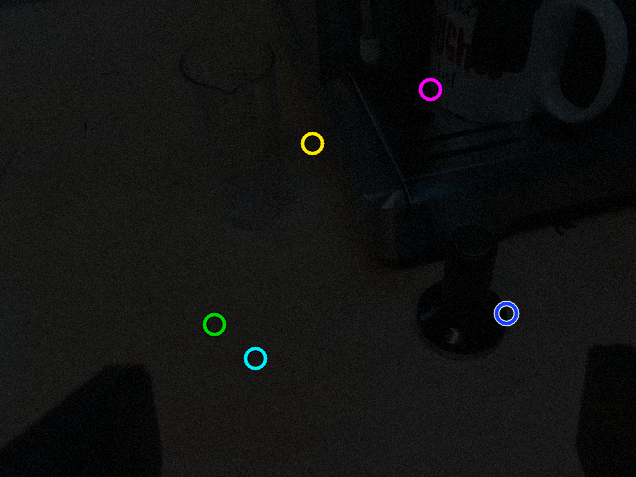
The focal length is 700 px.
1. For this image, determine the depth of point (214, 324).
about 40.6cm
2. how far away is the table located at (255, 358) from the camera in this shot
about 38.8cm
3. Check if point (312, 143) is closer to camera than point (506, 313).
no
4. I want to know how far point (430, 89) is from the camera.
about 45.2cm
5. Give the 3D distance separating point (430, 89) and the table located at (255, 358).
about 20.4cm
